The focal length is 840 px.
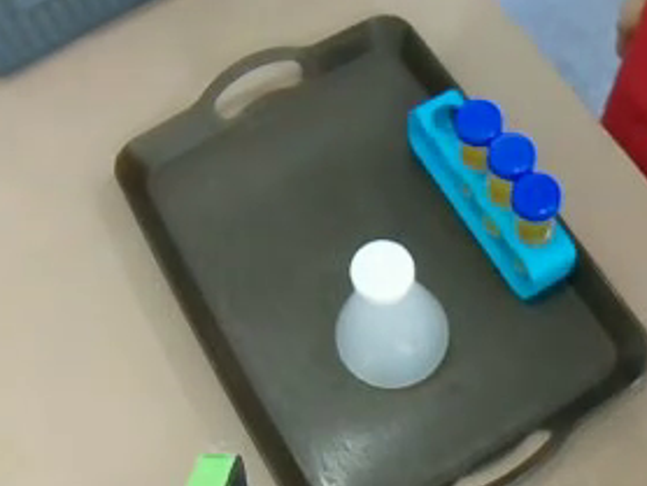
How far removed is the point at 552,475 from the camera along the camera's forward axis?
580 mm

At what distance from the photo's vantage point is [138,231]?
70.8cm

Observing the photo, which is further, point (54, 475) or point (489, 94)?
point (489, 94)

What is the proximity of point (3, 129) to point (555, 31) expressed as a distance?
140.6cm

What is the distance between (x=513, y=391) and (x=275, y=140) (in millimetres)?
291

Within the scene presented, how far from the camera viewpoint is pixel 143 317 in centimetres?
67.5

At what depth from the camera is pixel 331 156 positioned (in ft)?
2.322

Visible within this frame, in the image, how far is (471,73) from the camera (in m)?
0.730

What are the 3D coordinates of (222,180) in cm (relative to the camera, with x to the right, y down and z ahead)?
(-8.6, -5.2, 71.2)

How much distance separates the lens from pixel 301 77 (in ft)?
2.448

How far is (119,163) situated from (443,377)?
12.53 inches

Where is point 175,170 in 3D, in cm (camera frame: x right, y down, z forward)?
(-12.8, -6.1, 72.2)

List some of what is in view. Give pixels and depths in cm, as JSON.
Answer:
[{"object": "blue rack", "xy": [499, 215], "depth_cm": 60.4}, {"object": "dark tray", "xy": [257, 238], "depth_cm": 68.5}, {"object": "flask", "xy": [389, 329], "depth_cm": 55.1}]

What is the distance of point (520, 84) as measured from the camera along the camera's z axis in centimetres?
71.9

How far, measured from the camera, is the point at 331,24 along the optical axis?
0.773 m

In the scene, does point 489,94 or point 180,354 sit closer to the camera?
point 180,354

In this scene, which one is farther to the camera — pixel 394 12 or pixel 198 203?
pixel 394 12

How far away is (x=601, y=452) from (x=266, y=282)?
0.288m
